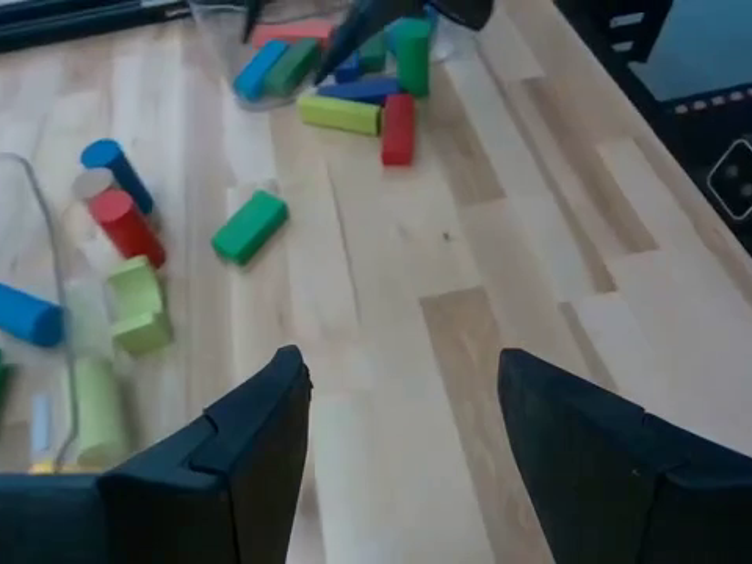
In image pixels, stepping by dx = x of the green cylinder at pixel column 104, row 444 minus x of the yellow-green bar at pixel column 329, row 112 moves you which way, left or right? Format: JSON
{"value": "left"}
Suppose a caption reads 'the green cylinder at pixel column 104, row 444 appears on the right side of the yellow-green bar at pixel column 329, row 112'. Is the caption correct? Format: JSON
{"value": "no"}
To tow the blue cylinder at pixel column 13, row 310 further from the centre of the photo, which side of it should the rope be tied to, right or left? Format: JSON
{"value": "left"}
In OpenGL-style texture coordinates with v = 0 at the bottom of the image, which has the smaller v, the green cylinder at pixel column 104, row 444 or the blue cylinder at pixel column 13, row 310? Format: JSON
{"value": "the green cylinder"}
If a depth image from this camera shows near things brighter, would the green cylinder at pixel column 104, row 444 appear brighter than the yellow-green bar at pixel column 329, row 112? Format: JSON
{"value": "yes"}
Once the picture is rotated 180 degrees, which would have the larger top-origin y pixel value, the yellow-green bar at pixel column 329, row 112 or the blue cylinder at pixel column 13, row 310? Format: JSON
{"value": "the yellow-green bar"}
